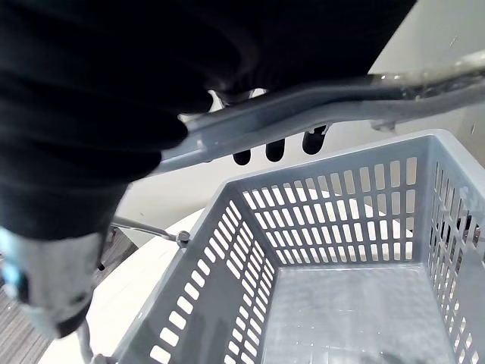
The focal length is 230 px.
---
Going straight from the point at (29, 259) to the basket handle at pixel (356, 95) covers 0.122 metres.
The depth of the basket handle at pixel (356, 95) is 0.074 metres.
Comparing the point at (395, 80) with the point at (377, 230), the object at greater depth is the point at (377, 230).
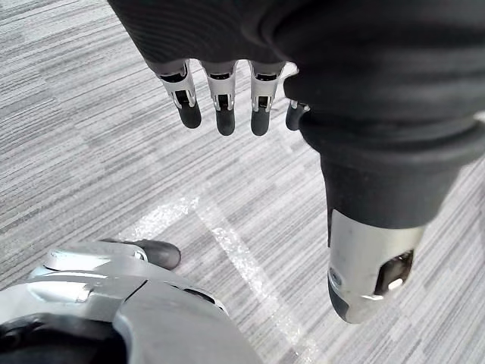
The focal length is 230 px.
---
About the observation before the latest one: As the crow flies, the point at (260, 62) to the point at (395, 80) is 0.049 metres.
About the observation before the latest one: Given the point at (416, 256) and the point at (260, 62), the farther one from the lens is the point at (416, 256).
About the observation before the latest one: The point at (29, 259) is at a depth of 0.078 metres.
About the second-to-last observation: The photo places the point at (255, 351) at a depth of 0.300 metres.
